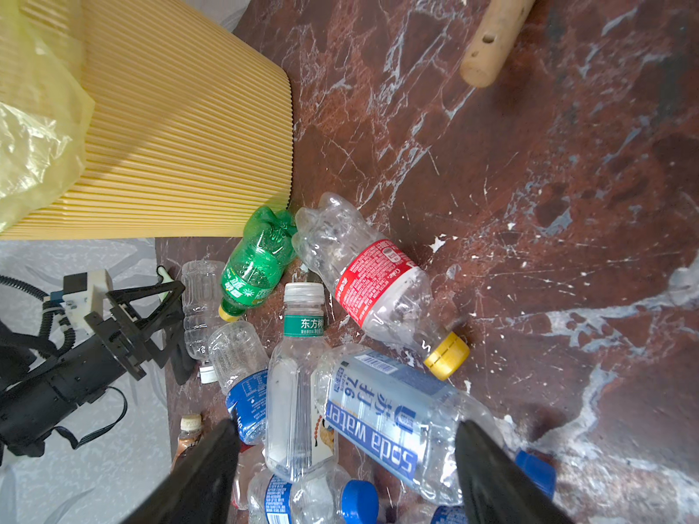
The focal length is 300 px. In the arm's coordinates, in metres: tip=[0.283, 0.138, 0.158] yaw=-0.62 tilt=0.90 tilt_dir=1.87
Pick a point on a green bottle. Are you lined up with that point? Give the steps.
Green bottle: at (261, 257)
Going straight down, the gripper lands at: (494, 347)
Error right in the image ≈ -0.207 m
Error up in the image ≈ 0.063 m
Image right, in the arm's axes = (cos(yaw), sin(yaw)) = (cos(-0.62), sin(-0.62)) = (0.814, -0.581)
Image up, in the arm's axes = (-sin(yaw), cos(yaw)) = (0.581, 0.814)
Move = error right × image right + error up × image up = -0.207 × (0.814, -0.581) + 0.063 × (0.581, 0.814) = (-0.132, 0.172) m
New position = tip + move = (0.283, 0.138) + (-0.132, 0.172) = (0.151, 0.310) m
Distance to move = √((-0.132)² + 0.172²) = 0.217 m
Lined up (within 0.02 m)? 0.217 ≥ 0.02, so no
